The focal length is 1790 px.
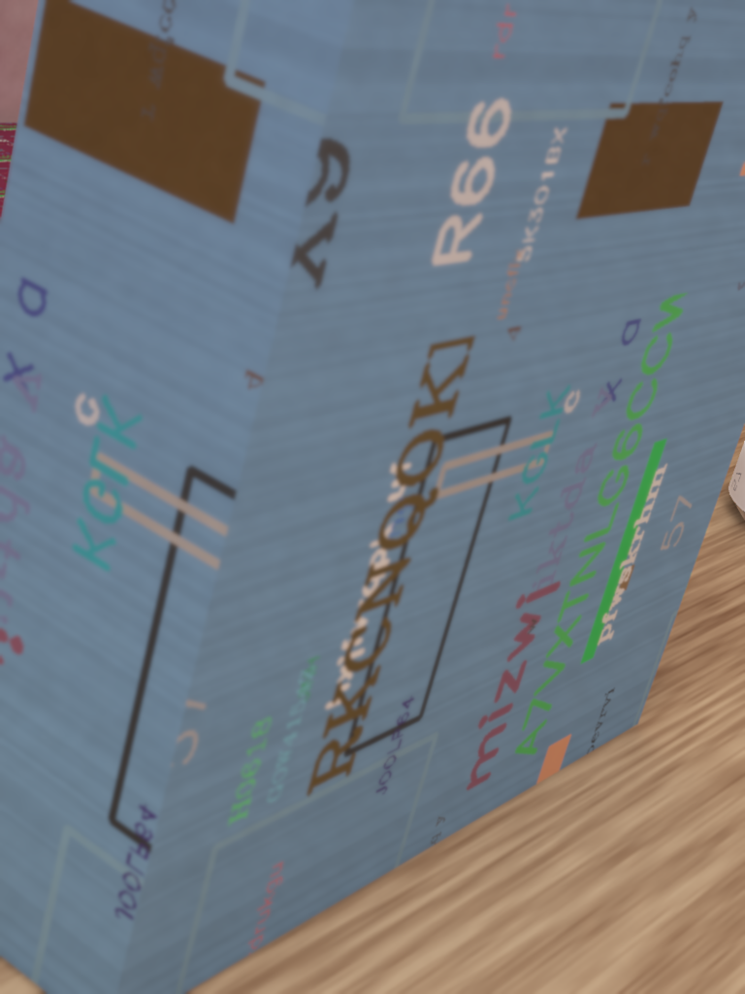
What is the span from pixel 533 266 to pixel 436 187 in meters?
0.040

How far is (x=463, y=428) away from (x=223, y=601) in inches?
2.36

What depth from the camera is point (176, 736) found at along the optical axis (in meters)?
0.278

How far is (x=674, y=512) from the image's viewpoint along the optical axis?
0.407 m

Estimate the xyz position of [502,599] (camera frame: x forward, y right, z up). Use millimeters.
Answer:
(352, 25, -20)

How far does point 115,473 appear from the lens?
27.5cm

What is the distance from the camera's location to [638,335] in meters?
0.350

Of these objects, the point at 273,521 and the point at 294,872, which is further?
the point at 294,872

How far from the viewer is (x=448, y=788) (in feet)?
1.218

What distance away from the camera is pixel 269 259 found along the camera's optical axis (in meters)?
0.250

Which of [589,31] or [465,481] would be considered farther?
[465,481]

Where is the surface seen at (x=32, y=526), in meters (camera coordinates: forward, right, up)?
(0.288, -0.055, -0.005)

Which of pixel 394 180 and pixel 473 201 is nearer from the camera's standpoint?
pixel 394 180

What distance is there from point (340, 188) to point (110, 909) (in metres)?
0.125

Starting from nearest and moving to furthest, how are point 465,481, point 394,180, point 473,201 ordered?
point 394,180 < point 473,201 < point 465,481

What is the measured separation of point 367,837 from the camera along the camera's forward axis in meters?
0.349

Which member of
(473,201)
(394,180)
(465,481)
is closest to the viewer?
(394,180)

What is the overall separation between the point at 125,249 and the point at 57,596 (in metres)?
0.059

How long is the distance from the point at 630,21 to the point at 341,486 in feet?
0.295

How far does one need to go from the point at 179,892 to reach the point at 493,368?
103 millimetres

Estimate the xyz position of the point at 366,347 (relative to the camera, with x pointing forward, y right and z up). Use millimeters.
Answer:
(272, -1, 23)

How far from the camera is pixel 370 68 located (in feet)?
0.796

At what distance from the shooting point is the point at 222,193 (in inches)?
9.94
